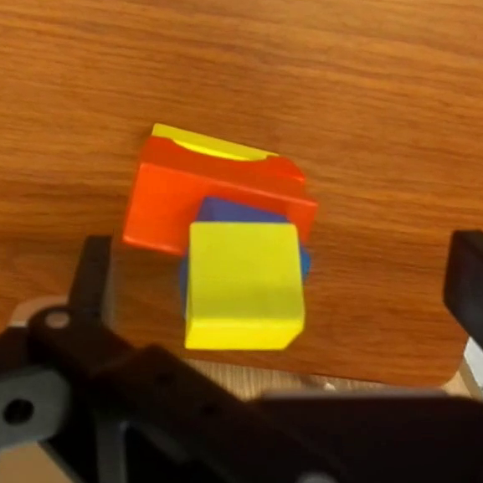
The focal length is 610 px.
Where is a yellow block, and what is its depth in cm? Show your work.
Location: (244, 273)
Edge pixels: (244, 349), (246, 222)
Size in pixels = sqrt((246 - 244)^2 + (349 - 222)^2) = 127 px
Physical size: about 3.9 cm
Depth = focal length * physical size / size in pixels = 610 * 3.9 / 127 = 18.7 cm
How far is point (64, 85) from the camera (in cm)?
28.1
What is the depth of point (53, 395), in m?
0.114
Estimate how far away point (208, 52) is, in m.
0.278
